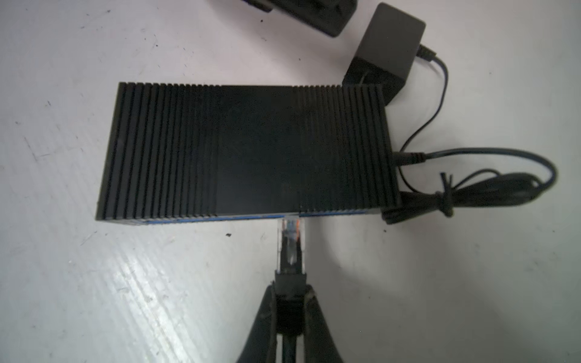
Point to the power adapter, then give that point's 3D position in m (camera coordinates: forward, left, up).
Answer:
(390, 53), at (0.125, -0.062, 0.071)

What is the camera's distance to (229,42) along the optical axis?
0.15m

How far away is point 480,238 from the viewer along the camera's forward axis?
0.13m

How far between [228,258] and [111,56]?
14.6cm

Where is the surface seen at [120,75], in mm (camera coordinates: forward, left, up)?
(133, 110, 62)

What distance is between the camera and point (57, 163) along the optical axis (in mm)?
116

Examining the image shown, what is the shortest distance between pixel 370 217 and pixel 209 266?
3.79 inches

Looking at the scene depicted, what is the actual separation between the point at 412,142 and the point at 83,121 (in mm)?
208

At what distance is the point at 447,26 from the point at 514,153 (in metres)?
0.11

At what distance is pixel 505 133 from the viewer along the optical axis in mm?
147

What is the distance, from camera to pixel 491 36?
17.0 centimetres

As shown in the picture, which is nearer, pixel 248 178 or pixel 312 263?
pixel 248 178

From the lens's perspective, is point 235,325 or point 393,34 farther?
point 393,34

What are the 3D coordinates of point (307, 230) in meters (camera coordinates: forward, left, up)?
(0.120, -0.010, -0.029)

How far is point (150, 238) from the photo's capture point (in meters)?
0.11

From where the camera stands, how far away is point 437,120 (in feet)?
0.48

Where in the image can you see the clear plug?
(291,242)

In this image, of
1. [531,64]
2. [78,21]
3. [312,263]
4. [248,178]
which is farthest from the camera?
[531,64]

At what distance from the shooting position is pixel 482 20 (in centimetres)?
17.4
